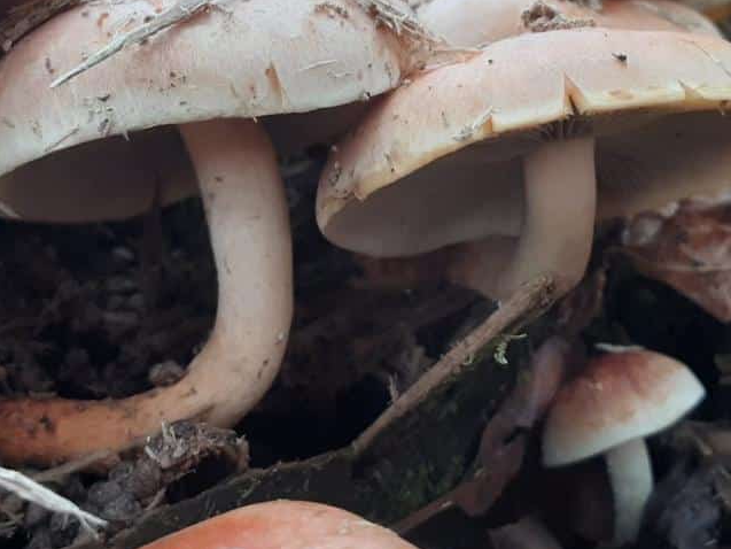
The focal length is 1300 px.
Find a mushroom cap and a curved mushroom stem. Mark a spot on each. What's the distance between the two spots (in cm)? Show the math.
Mushroom cap: pixel (552, 91), depth ≈ 16.4 cm
Curved mushroom stem: pixel (228, 343), depth ≈ 19.1 cm
Gap in the image plane ≈ 5.6 cm
Depth gap = 19.1 - 16.4 = 2.7 cm
Straight-line distance = sqrt(gap in the image plane^2 + depth gap^2) = sqrt(5.6^2 + 2.7^2) = 6.2 cm
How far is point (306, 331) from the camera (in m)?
0.215
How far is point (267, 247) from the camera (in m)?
0.194
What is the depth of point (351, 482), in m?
0.186
